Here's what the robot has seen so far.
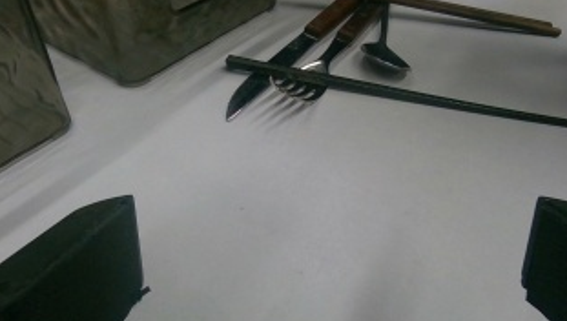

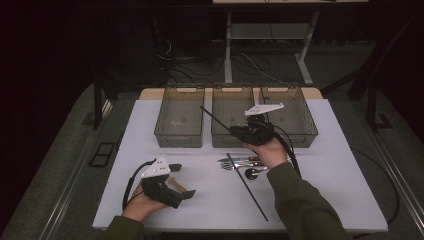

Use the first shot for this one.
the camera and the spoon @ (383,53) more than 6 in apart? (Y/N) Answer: Y.
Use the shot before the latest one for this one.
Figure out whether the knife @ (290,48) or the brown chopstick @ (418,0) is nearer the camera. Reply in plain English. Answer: That would be the knife.
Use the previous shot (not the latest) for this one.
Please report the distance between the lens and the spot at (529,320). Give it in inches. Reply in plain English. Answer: Close to 5.9 in.
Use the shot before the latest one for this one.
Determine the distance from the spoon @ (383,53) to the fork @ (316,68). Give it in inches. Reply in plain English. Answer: Close to 1.9 in.
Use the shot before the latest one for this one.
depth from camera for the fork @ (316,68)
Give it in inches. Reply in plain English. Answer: Its depth is about 10.0 in.
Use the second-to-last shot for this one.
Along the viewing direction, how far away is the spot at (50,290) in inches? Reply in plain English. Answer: 2.4 in or so.
